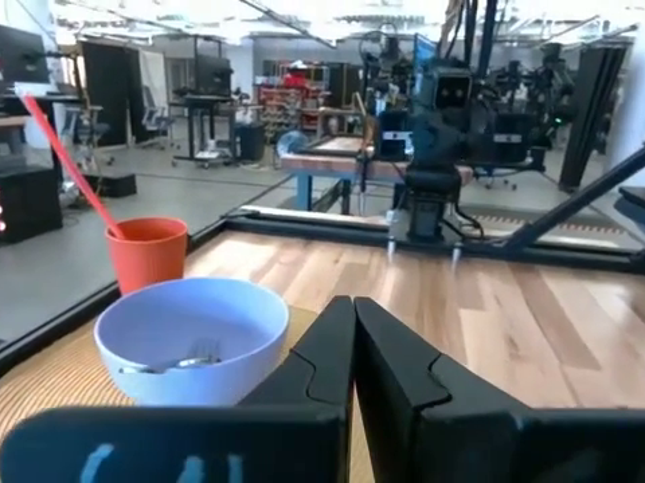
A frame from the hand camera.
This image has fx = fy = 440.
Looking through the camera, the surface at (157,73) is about 512.1cm away.
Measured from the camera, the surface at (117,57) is 477.5cm away.
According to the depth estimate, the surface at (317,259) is 73.4cm from the camera.
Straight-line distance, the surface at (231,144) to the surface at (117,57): 153.4cm.
